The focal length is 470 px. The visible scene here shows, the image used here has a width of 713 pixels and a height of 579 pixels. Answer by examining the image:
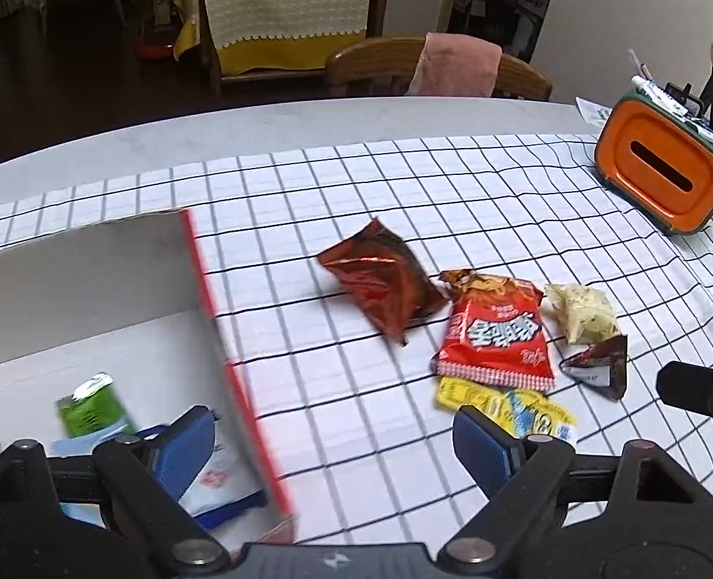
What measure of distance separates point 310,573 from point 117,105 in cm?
225.0

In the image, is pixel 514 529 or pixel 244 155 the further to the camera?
pixel 244 155

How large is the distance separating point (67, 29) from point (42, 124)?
148.7 cm

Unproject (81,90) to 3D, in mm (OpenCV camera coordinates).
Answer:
(-1366, -1016, 1914)

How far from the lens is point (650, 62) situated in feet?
2.746

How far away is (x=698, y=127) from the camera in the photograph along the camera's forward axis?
1.502ft

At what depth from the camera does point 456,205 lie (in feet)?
1.624

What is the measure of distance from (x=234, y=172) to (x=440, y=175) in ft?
0.763

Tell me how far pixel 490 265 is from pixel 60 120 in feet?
6.894

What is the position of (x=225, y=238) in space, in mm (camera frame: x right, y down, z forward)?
(-121, -47, 421)

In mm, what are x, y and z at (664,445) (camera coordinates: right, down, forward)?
(278, 136, 337)

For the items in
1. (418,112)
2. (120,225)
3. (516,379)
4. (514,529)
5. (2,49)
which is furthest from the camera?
(2,49)

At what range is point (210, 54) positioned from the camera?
5.690 feet

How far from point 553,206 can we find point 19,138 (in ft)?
7.058

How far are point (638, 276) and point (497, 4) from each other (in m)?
3.216

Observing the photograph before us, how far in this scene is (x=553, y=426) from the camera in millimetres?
328

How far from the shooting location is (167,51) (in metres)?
2.084

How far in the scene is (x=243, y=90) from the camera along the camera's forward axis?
1919 millimetres

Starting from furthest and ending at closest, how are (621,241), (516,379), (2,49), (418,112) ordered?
(2,49), (418,112), (621,241), (516,379)

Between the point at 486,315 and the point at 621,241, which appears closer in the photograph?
the point at 486,315

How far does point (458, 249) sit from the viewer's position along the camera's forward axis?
452mm

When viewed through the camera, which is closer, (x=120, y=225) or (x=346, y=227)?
(x=120, y=225)

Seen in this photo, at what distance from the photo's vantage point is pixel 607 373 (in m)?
0.351
